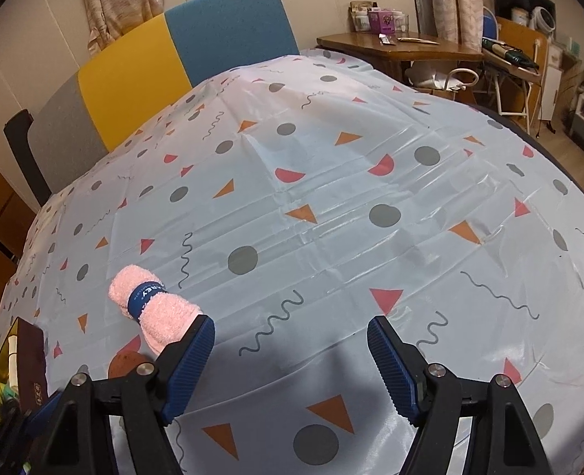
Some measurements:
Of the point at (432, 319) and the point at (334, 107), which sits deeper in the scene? the point at (334, 107)
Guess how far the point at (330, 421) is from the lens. 132 millimetres
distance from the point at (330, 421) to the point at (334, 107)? 365 millimetres
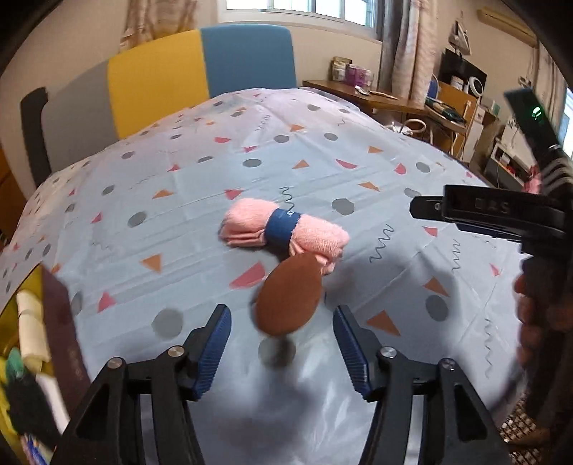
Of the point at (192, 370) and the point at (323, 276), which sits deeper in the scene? the point at (323, 276)
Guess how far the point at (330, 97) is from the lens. 666 millimetres
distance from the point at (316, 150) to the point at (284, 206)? 163 millimetres
